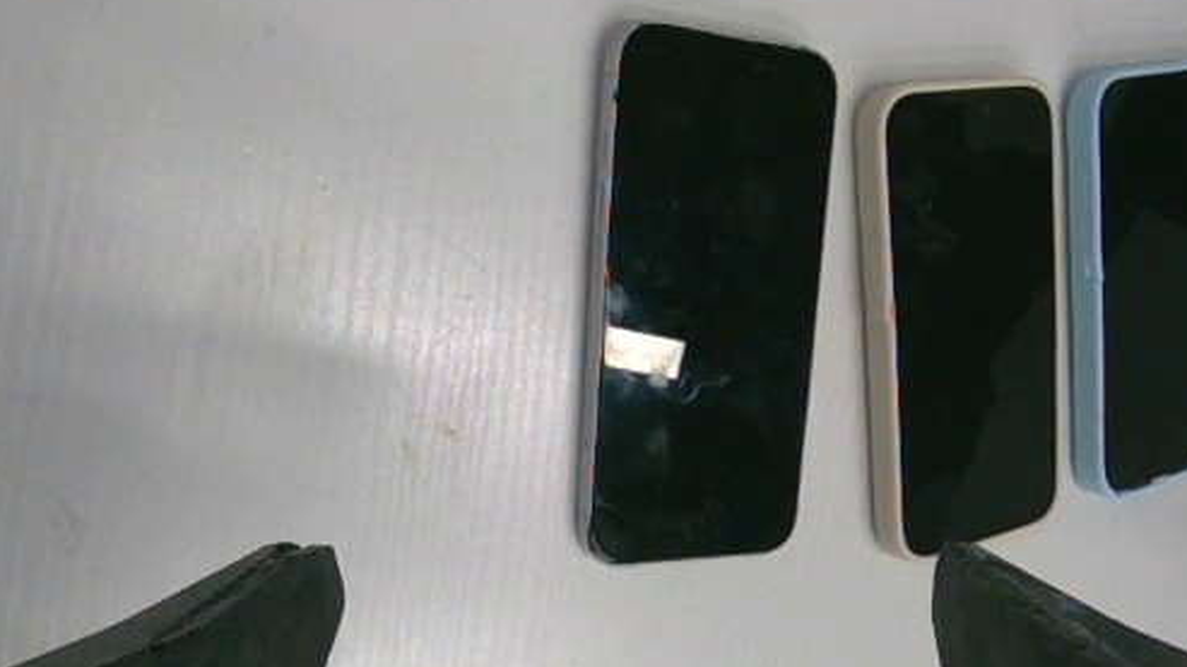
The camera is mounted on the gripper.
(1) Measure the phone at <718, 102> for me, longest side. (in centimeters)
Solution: My estimate is 14.2cm.
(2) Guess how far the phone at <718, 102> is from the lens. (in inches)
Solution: Its depth is about 11.0in.
